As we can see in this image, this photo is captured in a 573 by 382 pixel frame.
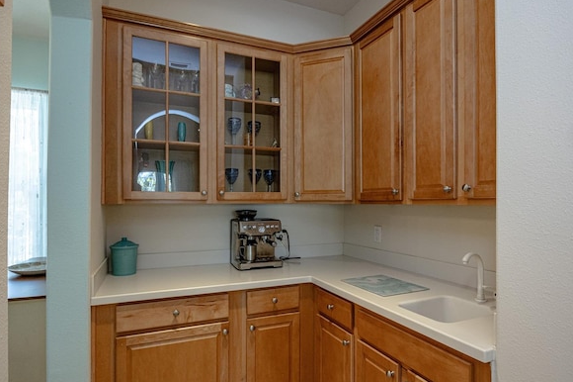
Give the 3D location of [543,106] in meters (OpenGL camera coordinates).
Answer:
(0.67, 0.22, -0.86)

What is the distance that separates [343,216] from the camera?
2.82m

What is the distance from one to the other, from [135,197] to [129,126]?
1.33 ft

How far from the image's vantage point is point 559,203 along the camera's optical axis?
814 millimetres

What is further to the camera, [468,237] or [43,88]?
[43,88]

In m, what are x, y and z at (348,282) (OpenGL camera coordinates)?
(0.34, -0.51, -1.87)

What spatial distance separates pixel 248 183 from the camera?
7.35ft

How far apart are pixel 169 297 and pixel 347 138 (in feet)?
4.69

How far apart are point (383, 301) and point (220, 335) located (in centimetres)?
91

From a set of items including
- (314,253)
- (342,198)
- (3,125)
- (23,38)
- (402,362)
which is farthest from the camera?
(23,38)

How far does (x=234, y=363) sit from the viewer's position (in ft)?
6.16

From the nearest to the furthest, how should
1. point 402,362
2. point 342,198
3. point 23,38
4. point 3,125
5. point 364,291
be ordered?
point 3,125 < point 402,362 < point 364,291 < point 342,198 < point 23,38

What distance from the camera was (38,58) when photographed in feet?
10.8

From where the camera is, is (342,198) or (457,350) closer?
(457,350)

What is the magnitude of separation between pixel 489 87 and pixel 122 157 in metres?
1.84

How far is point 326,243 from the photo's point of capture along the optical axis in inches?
109

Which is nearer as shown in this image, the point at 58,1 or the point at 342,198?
the point at 58,1

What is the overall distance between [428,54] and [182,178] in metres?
1.51

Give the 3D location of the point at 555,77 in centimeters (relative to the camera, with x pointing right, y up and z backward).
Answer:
(68, 28, -84)

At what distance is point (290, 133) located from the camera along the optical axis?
231cm

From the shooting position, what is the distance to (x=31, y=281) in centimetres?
243

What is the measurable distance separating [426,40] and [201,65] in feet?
4.25

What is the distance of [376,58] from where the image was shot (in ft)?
6.54
